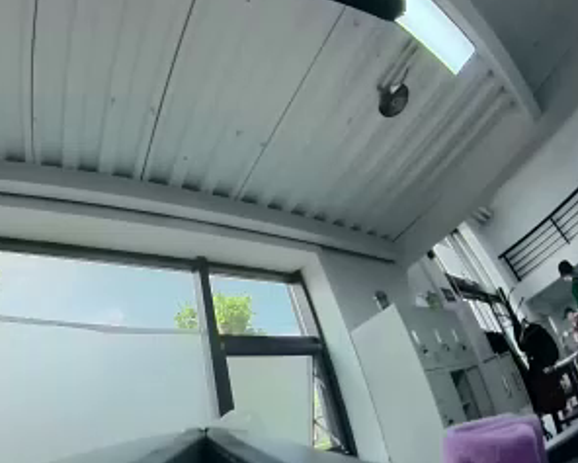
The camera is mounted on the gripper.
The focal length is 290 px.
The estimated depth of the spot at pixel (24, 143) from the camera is 1290 mm.
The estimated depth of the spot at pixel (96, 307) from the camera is 1476 mm.
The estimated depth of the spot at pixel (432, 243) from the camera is 2984 mm.
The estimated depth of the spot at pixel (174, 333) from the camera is 1649 mm.
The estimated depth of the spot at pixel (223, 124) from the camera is 1754 mm.
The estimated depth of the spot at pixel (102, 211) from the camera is 1582 mm.
